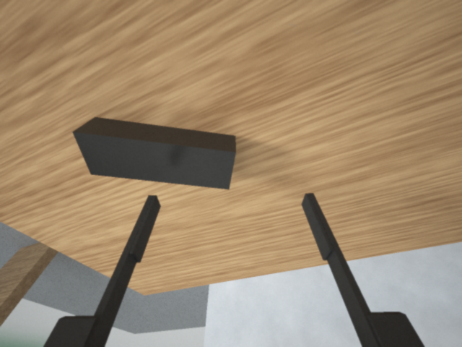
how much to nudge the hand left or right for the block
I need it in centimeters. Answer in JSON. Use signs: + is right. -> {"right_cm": -4.8}
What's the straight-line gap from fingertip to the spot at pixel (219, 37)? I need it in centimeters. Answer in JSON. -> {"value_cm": 9.1}
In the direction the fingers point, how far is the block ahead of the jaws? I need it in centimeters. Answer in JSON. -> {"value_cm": 2.2}
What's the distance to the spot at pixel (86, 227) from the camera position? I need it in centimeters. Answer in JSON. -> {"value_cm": 20.9}
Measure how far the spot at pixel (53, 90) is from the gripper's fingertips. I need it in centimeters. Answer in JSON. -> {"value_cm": 13.3}
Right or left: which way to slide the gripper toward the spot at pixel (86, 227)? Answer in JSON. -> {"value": "left"}
